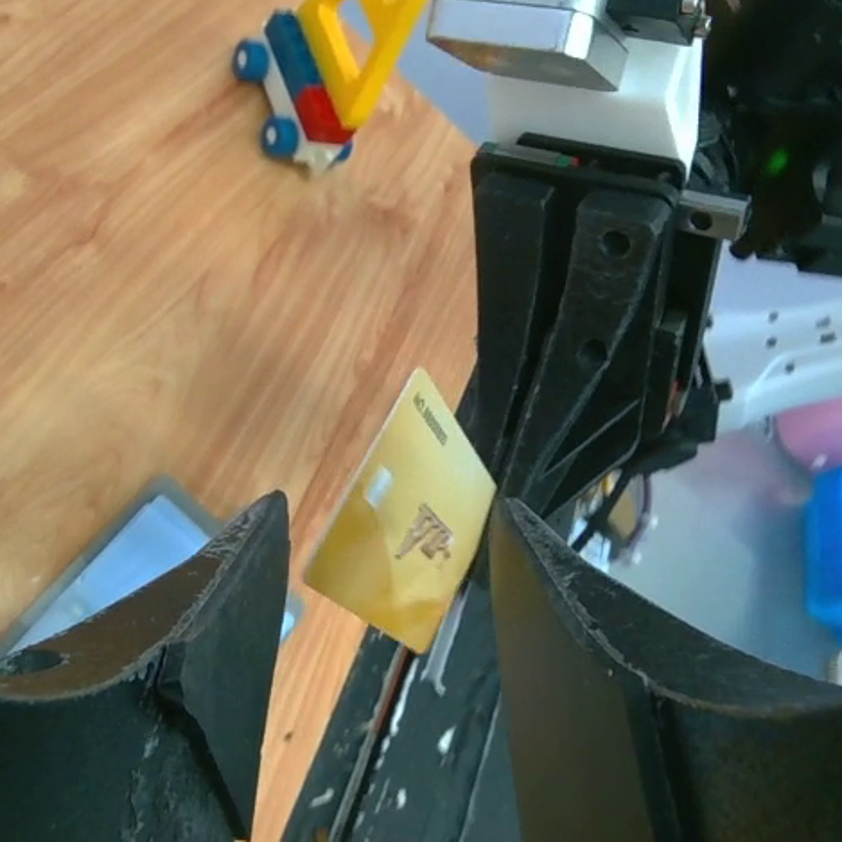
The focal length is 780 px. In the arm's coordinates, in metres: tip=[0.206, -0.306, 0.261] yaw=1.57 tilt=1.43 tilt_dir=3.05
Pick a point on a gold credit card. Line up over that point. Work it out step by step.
Gold credit card: pixel (395, 553)
Where the gripper would land: (324, 548)
Error right in the image ~ 0.025 m
Error up in the image ~ 0.006 m
Image right, in the arm's axes = (cos(yaw), sin(yaw)) = (cos(1.57), sin(1.57)) = (0.001, 1.000)
Image up, in the arm's axes = (-sin(yaw), cos(yaw)) = (-1.000, 0.001)
Move = error right * image right + error up * image up = 0.025 * (0.001, 1.000) + 0.006 * (-1.000, 0.001) = (-0.006, 0.025) m
Goal = tip + move = (0.206, -0.306) + (-0.006, 0.025) = (0.200, -0.281) m
Distance to move = sqrt((-0.006)**2 + 0.025**2) = 0.026 m
Lined up before the move (within 0.02 m)? 0.026 >= 0.02, so no
